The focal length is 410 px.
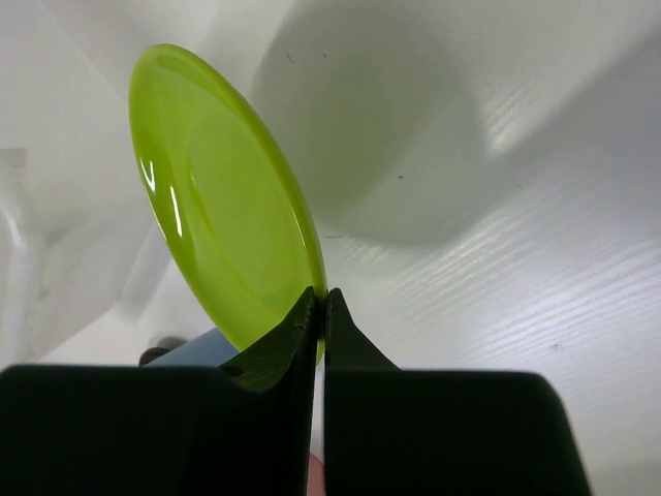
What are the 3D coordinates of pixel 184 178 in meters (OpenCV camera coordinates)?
(-0.082, -0.035, 0.214)

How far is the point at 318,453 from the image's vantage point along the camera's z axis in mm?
59

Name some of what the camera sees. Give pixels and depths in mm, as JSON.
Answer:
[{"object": "plate", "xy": [222, 233], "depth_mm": 213}]

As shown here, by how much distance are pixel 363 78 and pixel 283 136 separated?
0.065 meters

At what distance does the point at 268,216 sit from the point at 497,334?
0.144 metres

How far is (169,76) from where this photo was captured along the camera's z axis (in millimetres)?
169

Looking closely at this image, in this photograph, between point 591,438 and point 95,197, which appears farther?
point 95,197

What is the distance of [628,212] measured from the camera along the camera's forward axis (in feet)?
0.568

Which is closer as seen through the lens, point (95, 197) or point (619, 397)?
point (619, 397)

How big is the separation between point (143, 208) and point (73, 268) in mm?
65

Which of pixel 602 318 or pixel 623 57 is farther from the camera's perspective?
pixel 602 318

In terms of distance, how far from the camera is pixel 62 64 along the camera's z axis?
0.303 m

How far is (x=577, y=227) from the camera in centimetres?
18.5

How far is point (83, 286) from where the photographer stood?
1.064 ft

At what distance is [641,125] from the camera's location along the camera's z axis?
16.0 centimetres

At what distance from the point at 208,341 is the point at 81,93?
20.5 centimetres

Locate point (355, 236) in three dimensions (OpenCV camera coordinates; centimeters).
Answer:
(1.0, -0.5, 25.2)

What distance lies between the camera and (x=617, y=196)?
0.173 m
